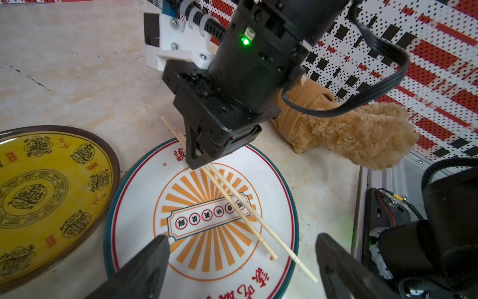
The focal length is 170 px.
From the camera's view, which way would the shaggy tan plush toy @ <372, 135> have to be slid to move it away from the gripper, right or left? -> Right
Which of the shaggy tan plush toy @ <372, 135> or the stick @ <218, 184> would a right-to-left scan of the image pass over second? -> The stick
